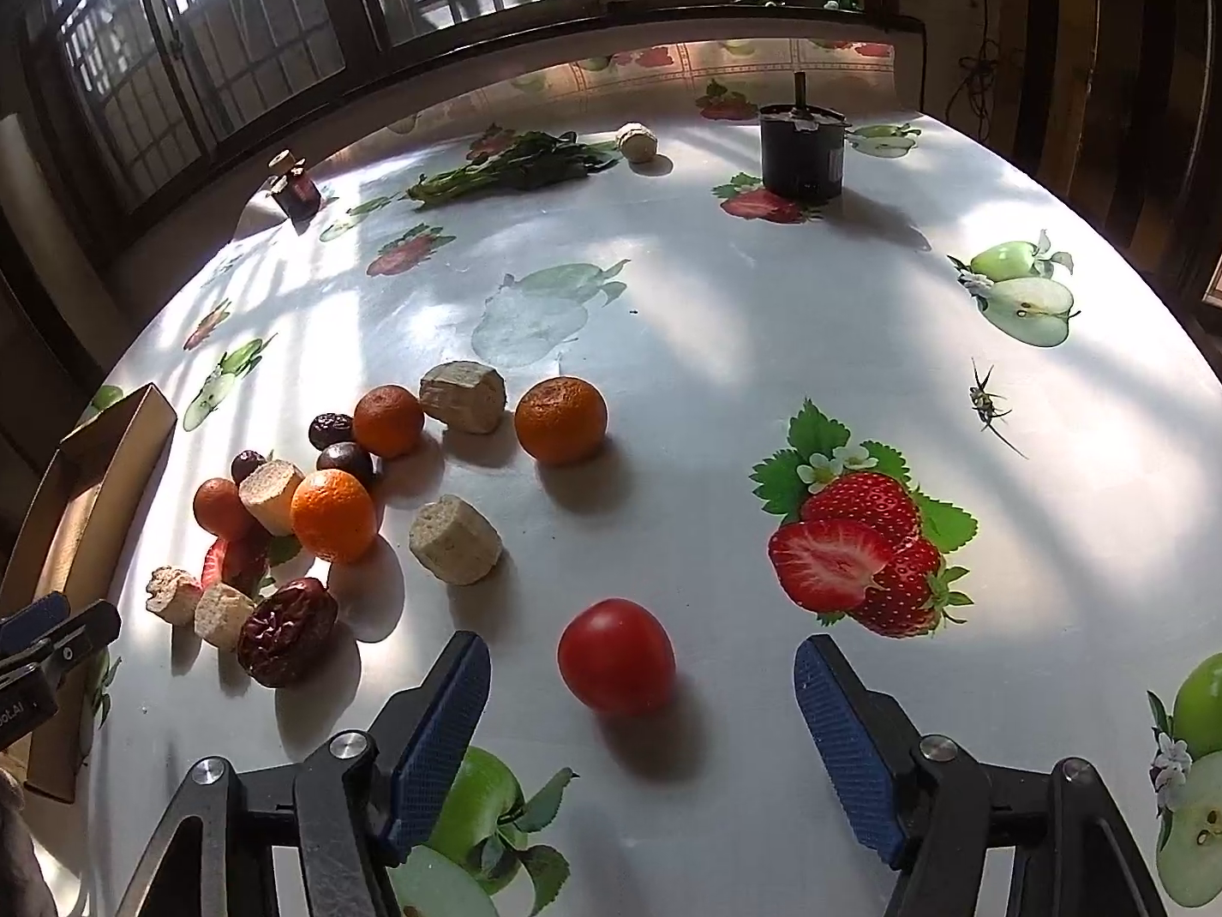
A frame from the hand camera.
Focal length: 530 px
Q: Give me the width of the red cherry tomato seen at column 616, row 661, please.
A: 2.9 cm.
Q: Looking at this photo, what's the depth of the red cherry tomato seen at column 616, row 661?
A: 12.5 cm.
